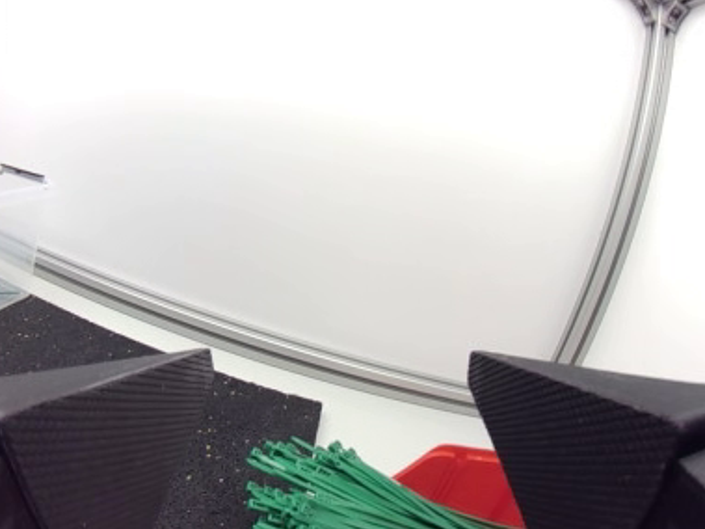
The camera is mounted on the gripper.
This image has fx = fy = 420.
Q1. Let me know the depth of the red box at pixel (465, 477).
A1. 33.3 cm

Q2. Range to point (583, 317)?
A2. 59.5 cm

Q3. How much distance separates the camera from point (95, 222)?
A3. 62.3 cm

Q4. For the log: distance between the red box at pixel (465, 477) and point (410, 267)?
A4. 34.3 cm

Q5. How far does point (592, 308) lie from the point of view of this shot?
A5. 58.8 cm

